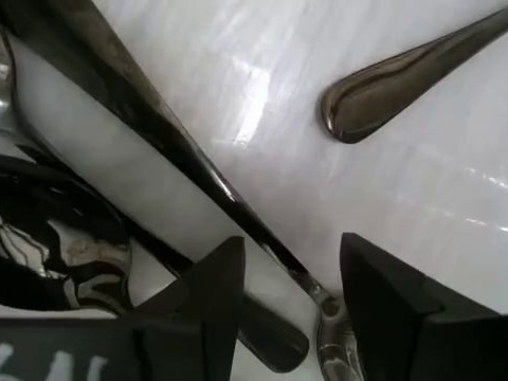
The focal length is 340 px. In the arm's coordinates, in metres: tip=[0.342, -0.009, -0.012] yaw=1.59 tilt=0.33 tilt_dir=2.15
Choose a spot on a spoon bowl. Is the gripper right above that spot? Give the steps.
Spoon bowl: at (17, 238)
Going straight down, the gripper lands at: (287, 250)
Offset right in the picture ≈ -0.068 m
Offset up in the picture ≈ 0.015 m
Picture right, in the arm's axes = (cos(yaw), sin(yaw)) = (cos(1.59), sin(1.59)) = (-0.019, 1.000)
Picture up, in the arm's axes = (-sin(yaw), cos(yaw)) = (-1.000, -0.019)
Move = offset right × picture right + offset up × picture up = -0.068 × (-0.019, 1.000) + 0.015 × (-1.000, -0.019) = (-0.014, -0.068) m
Goal = tip + move = (0.342, -0.009) + (-0.014, -0.068) = (0.328, -0.077) m
Distance to move = √((-0.014)² + (-0.068)²) = 0.069 m
Lined up (within 0.02 m)? 0.069 ≥ 0.02, so no
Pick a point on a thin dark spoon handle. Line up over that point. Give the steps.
Thin dark spoon handle: at (176, 148)
Going straight down, the gripper lands at: (287, 250)
Offset right in the picture ≈ -0.034 m
Offset up in the picture ≈ 0.034 m
Picture right, in the arm's axes = (cos(yaw), sin(yaw)) = (cos(1.59), sin(1.59)) = (-0.019, 1.000)
Picture up, in the arm's axes = (-sin(yaw), cos(yaw)) = (-1.000, -0.019)
Move = offset right × picture right + offset up × picture up = -0.034 × (-0.019, 1.000) + 0.034 × (-1.000, -0.019) = (-0.033, -0.035) m
Goal = tip + move = (0.342, -0.009) + (-0.033, -0.035) = (0.309, -0.044) m
Distance to move = √((-0.033)² + (-0.035)²) = 0.048 m
Lined up before the move (within 0.02 m)? 0.048 ≥ 0.02, so no
